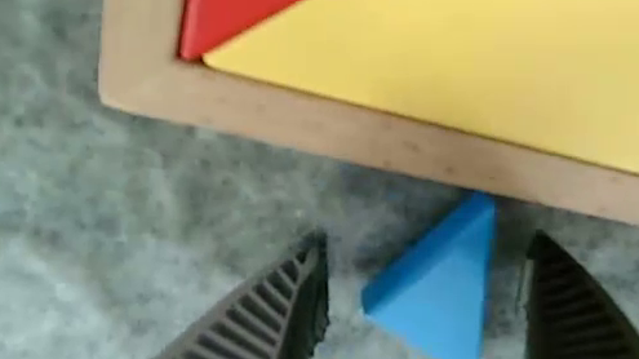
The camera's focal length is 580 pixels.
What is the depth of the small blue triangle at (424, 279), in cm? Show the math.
True size ≈ 2.2 cm
Edge pixels: (378, 273), (485, 287)
Apparent size = sqrt((485 - 378)^2 + (287 - 273)^2) = 108 px
Distance from the camera = focal length * true size / apparent size = 580 * 2.2 / 108 = 11.8 cm
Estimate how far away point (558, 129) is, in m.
0.100
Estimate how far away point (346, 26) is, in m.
0.084
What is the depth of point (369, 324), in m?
0.131
